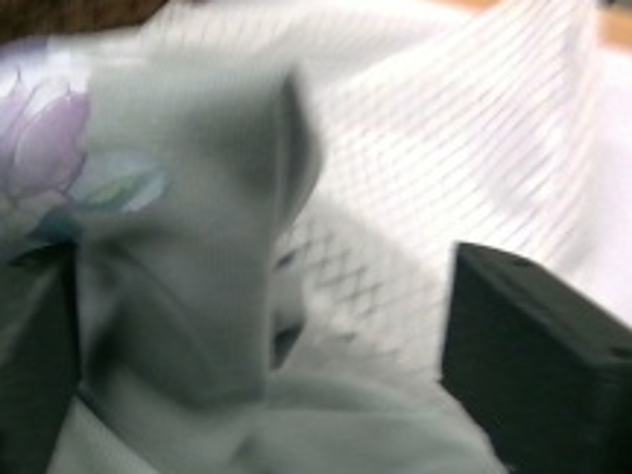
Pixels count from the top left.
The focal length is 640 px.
distance from camera to the cloth at column 191, row 258 (mm)? 108 millimetres
What's the front-to-back distance from the point at column 30, row 440 to the point at column 411, row 449, relative to the camera (mm)? 114 millimetres
Check whether the distance from the camera to the point at column 457, row 463 is below 90 millimetres. no
Give me the range from the camera to the point at column 577, row 346. I need it in mm. 79 millimetres
Can you see whether the point at column 147, row 1 or the point at column 229, row 103 is farther from the camera? the point at column 147, row 1
Tell me the distance between the camera and the point at column 481, row 264. I need it in mm. 99 millimetres
